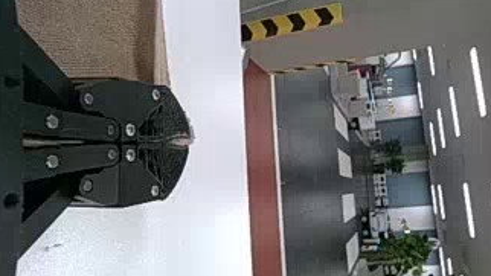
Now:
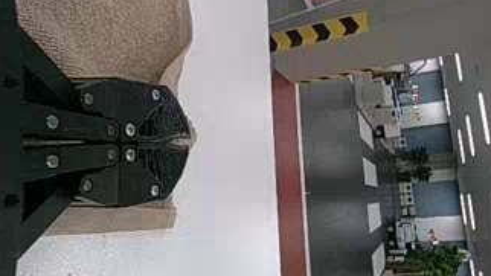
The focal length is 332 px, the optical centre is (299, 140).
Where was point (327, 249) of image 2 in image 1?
[301, 238]
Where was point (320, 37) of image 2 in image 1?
[296, 27]
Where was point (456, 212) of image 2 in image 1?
[427, 202]
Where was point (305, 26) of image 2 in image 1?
[281, 16]
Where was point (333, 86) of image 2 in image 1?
[308, 77]
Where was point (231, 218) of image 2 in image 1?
[200, 193]
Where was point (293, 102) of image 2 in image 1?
[268, 93]
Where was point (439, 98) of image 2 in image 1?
[413, 91]
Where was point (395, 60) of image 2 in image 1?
[369, 52]
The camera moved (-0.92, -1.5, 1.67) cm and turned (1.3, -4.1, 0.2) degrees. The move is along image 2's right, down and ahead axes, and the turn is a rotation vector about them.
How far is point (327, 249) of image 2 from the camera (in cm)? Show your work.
Same point in image 1: (301, 238)
Lens distortion: small
Corrected for the turn = (301, 238) rotated by (-1.3, 4.1, -0.2) degrees = (325, 247)
Parallax in x = 325 - 327 = -2 px, too small to triangulate
Estimated depth ~ 351.7 cm
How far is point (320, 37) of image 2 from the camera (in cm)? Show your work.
Same point in image 1: (296, 27)
Lens distortion: small
Corrected for the turn = (296, 27) rotated by (-1.3, 4.1, -0.2) degrees = (319, 35)
Parallax in y = 35 - 37 = -2 px, too small to triangulate
Estimated depth ~ 220.2 cm
